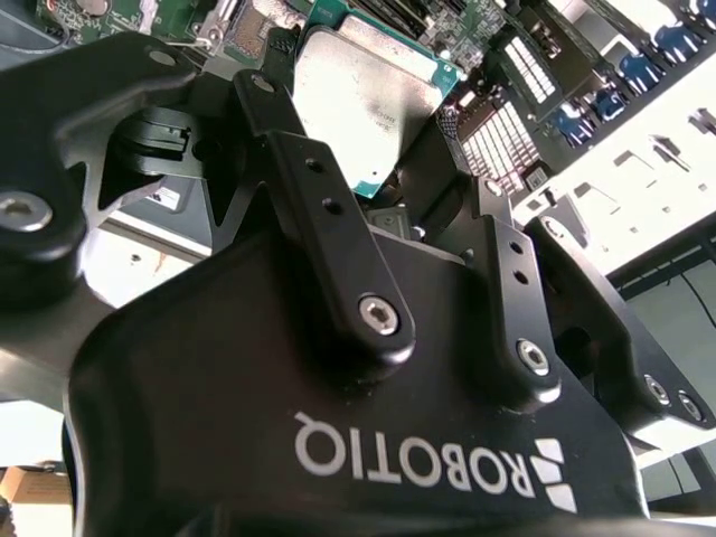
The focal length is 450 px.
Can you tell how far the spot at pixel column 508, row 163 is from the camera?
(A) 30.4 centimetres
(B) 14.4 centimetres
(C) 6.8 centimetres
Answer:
A
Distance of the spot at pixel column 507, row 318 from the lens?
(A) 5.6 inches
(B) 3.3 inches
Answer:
B
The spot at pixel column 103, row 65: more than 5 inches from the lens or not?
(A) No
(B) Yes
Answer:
A
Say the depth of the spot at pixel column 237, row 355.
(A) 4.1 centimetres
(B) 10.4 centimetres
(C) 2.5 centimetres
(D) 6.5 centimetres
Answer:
D
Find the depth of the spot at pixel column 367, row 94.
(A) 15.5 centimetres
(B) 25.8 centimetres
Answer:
A
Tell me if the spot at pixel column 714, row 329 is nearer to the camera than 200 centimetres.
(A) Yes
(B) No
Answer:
A
